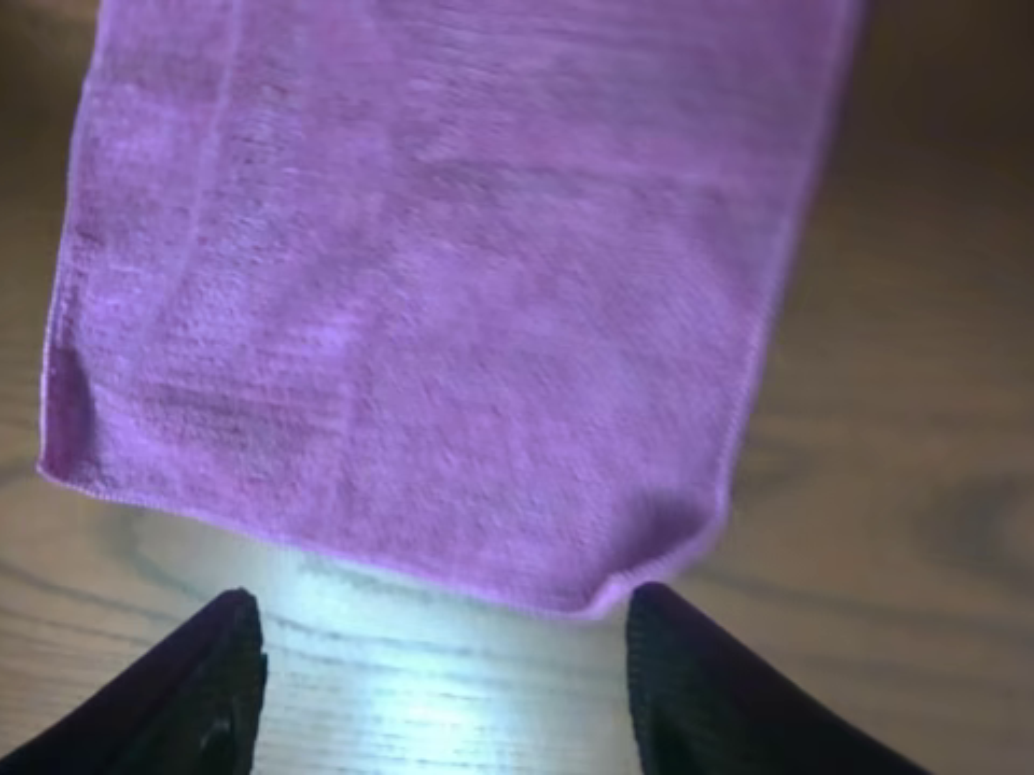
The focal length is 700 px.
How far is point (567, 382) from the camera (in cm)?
26.5
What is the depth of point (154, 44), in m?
0.297
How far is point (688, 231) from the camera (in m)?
0.253
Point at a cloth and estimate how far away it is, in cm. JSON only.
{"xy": [436, 205], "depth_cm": 27.2}
